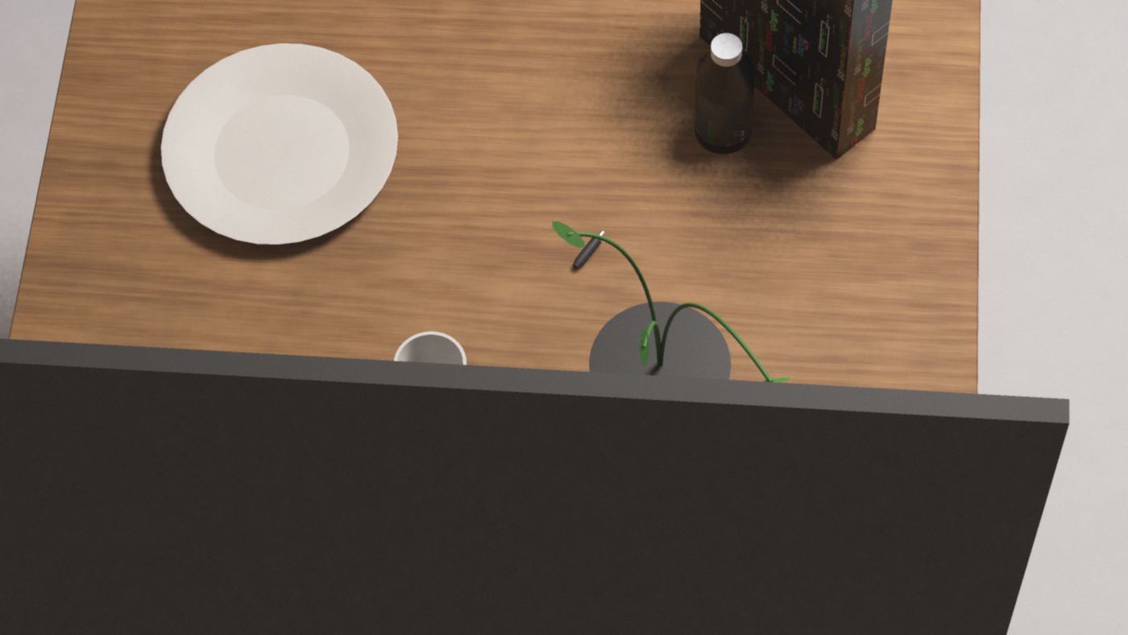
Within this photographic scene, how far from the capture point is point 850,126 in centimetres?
275.8

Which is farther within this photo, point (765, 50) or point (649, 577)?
point (765, 50)

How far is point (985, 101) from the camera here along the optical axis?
3576mm

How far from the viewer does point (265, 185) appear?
2.796 m

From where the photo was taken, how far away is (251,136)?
9.268ft

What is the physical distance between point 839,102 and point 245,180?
605mm

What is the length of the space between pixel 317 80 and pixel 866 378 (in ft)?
2.129

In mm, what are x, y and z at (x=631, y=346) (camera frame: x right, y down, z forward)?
(62, 27, 2566)

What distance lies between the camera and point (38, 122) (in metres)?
3.601

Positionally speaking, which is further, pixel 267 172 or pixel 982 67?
pixel 982 67

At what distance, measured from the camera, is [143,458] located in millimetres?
2195

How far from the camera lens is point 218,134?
282.7 cm

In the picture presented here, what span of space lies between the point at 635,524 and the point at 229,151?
78.4 centimetres

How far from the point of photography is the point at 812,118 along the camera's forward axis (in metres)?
2.779

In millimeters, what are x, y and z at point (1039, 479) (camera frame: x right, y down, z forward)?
(362, 123, 2102)

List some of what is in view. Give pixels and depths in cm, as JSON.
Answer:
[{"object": "plug", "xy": [587, 251], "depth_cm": 274.1}]

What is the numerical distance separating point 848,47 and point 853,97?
0.100 meters

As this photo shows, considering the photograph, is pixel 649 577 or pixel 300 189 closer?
pixel 649 577
